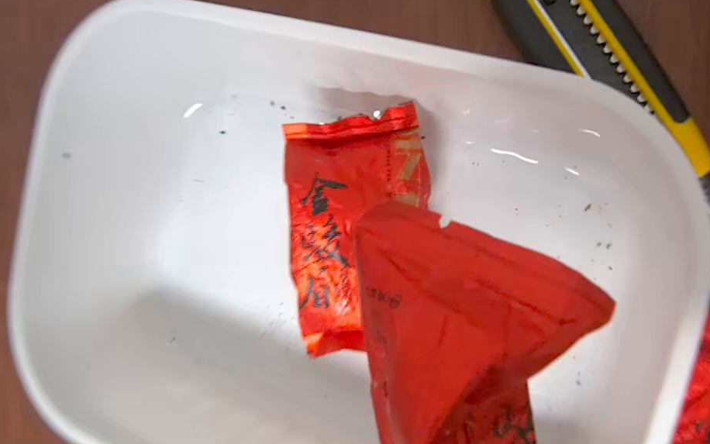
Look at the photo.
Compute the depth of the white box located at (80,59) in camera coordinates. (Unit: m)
Depth: 0.223 m.

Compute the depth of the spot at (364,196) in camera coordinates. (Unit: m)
Depth: 0.194 m.

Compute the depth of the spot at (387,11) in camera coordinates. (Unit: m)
Depth: 0.231 m.

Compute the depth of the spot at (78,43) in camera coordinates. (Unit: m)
Depth: 0.222 m.

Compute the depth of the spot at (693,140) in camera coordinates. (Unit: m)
Depth: 0.173 m.

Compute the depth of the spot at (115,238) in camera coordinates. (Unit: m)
Depth: 0.265 m.

